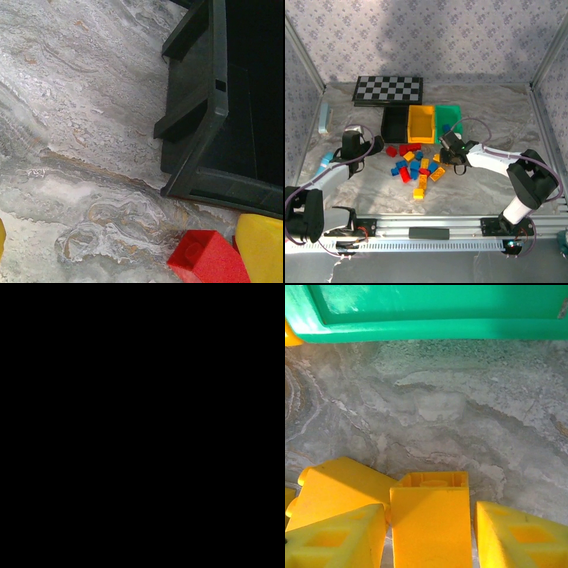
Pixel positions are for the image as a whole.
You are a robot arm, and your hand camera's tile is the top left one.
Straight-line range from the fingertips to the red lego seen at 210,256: 86 millimetres.
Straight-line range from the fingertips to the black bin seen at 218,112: 80 millimetres.
